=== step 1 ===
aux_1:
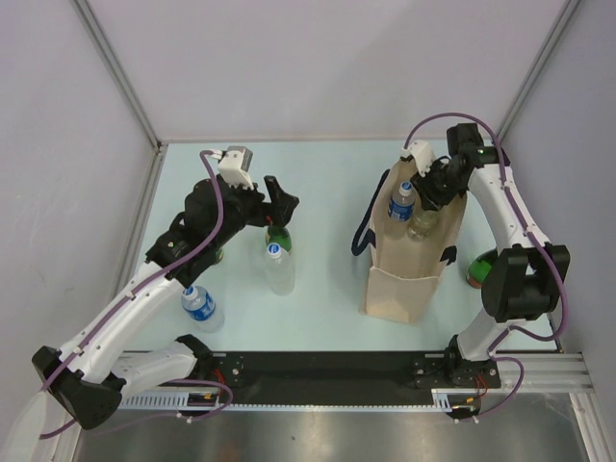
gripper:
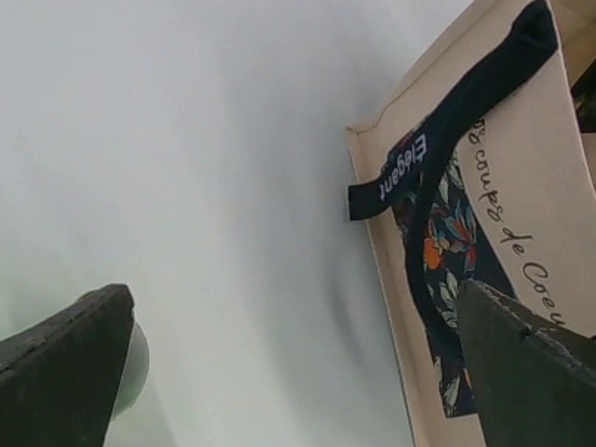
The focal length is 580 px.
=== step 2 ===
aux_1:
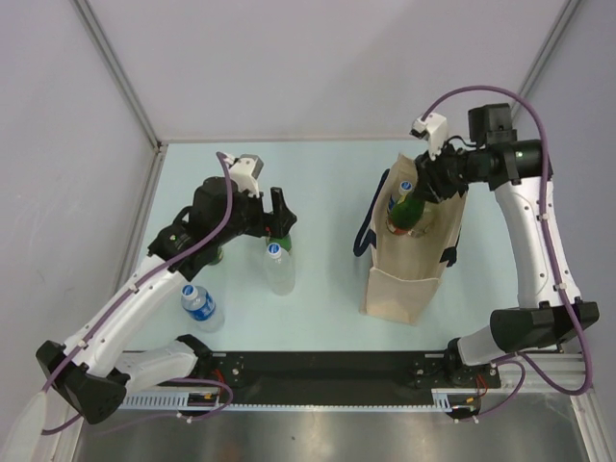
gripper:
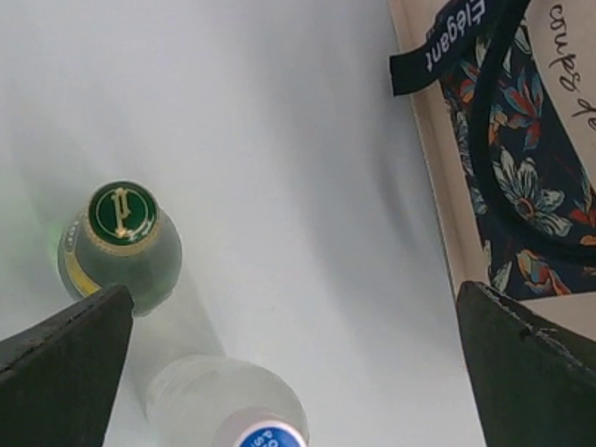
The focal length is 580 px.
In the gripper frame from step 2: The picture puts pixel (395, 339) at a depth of 44.1 cm.
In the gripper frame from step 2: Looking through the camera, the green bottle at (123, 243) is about 21.8 cm away.
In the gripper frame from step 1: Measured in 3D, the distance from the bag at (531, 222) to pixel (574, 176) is 4.1 cm.
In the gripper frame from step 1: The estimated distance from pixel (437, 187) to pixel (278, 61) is 25.3 cm.
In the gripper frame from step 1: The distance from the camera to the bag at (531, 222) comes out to 33.7 cm.
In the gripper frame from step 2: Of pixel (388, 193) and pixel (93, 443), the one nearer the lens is pixel (93, 443).
